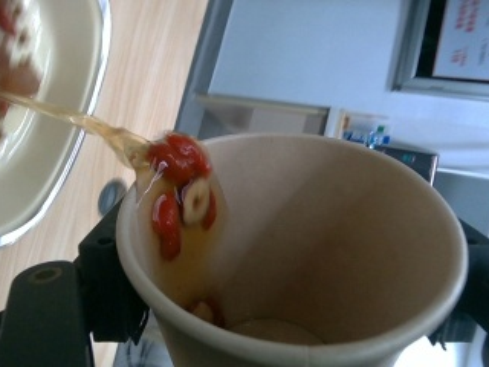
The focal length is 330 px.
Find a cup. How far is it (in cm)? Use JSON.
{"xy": [329, 271], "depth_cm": 11.9}
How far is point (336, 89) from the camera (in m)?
1.433
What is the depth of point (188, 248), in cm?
10.1
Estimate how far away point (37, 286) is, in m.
0.061
